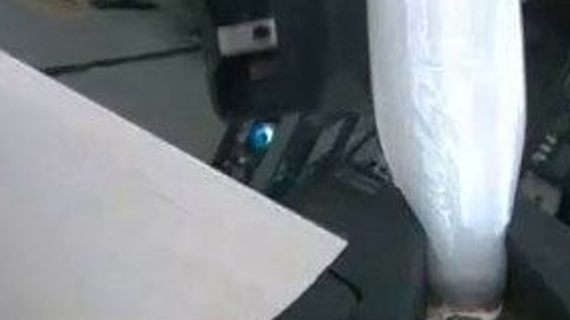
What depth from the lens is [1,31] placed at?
3419 millimetres

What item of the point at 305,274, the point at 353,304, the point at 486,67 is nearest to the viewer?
the point at 353,304

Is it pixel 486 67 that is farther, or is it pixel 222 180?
pixel 222 180

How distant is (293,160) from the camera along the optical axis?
235.9 cm

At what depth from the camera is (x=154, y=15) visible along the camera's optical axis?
4729 mm

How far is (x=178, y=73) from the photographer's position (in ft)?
12.474

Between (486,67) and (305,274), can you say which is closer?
(486,67)

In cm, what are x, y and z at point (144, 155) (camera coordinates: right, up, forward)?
(-9.0, 0.4, 45.5)

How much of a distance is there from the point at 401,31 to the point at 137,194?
1.263 feet

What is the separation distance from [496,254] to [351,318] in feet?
0.101

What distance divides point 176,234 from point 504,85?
1.258 ft

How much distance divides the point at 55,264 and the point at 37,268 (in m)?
0.014

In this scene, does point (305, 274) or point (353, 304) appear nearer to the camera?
point (353, 304)

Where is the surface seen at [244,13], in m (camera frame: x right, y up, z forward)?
(-0.013, 0.051, 0.227)

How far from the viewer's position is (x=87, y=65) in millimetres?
3459

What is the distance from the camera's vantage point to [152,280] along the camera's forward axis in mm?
467

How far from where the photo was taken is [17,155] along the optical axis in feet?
1.576

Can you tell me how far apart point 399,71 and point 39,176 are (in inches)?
16.71

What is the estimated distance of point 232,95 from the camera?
226 millimetres

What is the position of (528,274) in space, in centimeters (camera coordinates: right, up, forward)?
(2.9, -1.4, 7.6)

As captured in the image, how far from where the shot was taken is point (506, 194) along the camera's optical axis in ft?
0.291

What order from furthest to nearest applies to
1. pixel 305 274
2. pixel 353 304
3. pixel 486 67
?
pixel 305 274
pixel 486 67
pixel 353 304

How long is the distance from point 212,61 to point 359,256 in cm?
15.6
